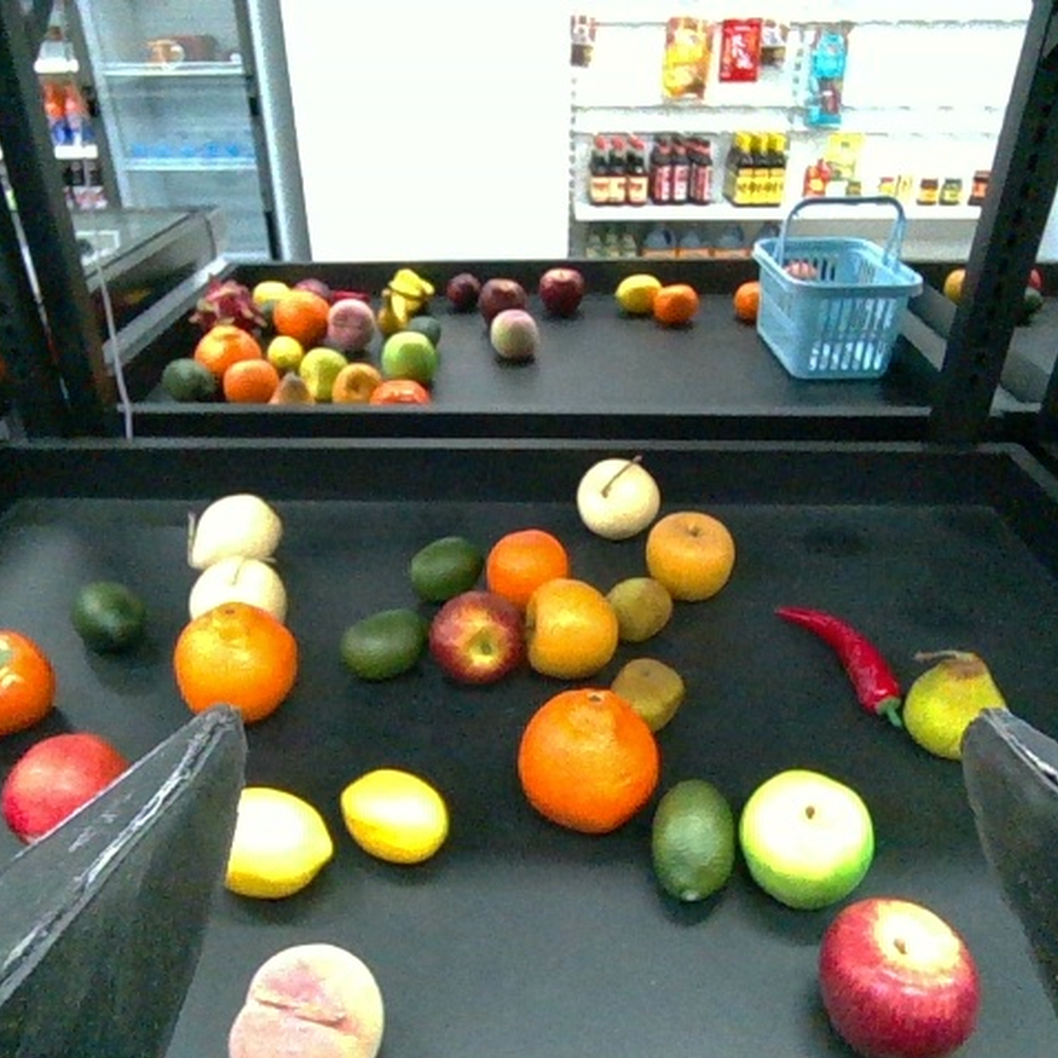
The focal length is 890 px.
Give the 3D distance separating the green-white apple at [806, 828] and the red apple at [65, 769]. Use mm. 481 mm
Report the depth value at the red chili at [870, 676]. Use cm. 72.0 cm
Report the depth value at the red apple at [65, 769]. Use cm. 58.0 cm
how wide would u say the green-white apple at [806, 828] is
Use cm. 8.1 cm
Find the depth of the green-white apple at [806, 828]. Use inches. 21.4 in
